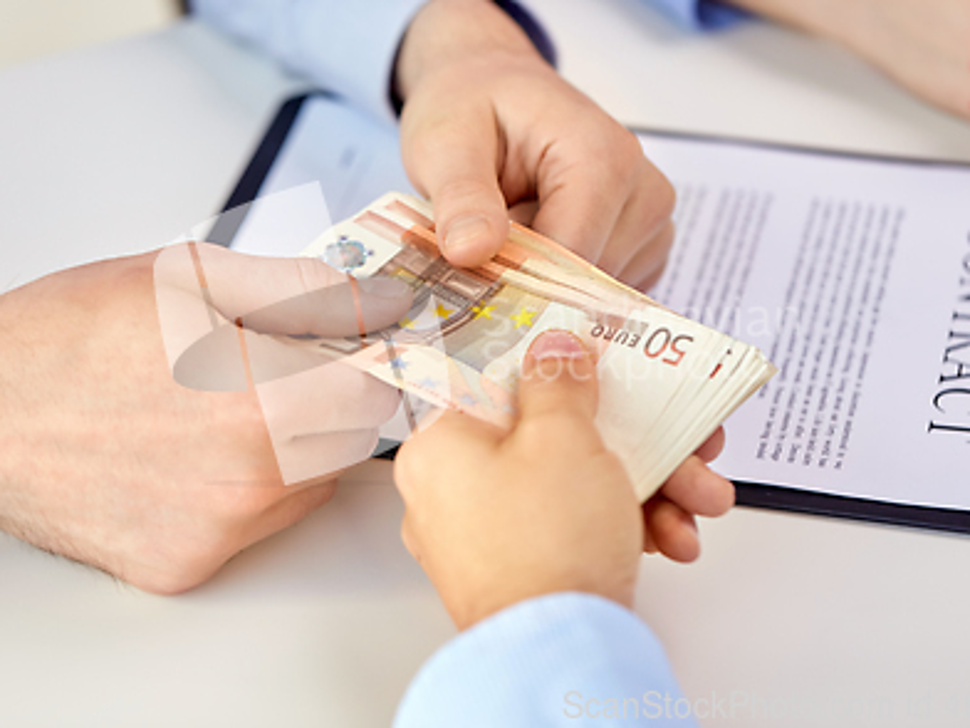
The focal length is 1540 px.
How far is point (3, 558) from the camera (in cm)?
45.8
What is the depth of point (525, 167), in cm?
52.1
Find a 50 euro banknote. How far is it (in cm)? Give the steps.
Position in the image: (520, 308)
Endpoints: (308, 253), (733, 407)
Apparent size = sqrt((733 - 308)**2 + (407 - 253)**2) = 452 px
Physical size ~ 13.2 cm
Distance = focal length * physical size / apparent size = 1540 * 13.2 / 452 = 45.0 cm
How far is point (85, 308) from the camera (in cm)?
45.2
